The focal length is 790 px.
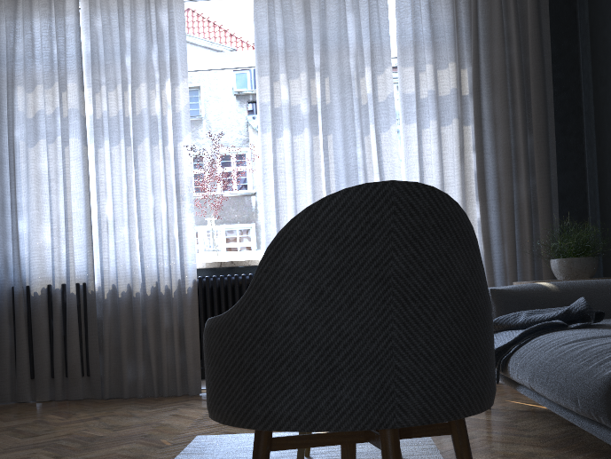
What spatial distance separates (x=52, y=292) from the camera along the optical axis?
4.98 meters

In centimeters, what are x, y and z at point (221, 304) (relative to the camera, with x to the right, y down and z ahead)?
(-53, 48, 494)

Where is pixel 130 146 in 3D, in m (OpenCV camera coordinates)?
(-1.10, -0.52, 4.98)

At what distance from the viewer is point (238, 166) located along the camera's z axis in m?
5.25

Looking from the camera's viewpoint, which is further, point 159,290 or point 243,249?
point 243,249

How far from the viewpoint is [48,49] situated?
510 cm

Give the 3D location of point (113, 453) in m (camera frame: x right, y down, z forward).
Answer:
(-0.78, 0.91, 3.14)

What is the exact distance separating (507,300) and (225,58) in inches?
107

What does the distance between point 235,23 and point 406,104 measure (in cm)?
136

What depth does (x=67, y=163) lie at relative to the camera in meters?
5.01

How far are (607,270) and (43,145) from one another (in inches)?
142

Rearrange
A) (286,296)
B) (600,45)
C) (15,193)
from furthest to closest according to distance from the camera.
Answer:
(15,193), (600,45), (286,296)

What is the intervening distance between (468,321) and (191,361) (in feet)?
11.6

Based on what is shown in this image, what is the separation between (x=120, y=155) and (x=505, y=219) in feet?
8.00

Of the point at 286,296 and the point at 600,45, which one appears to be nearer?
the point at 286,296

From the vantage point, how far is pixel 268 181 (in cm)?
495

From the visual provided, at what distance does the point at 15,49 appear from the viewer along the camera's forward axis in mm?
5138

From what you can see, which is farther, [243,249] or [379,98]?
[243,249]

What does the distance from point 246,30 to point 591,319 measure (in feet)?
10.9

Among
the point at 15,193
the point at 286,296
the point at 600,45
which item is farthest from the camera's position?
the point at 15,193

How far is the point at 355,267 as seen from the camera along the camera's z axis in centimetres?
143

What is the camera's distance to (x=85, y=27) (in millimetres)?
5096

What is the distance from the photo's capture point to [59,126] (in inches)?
201
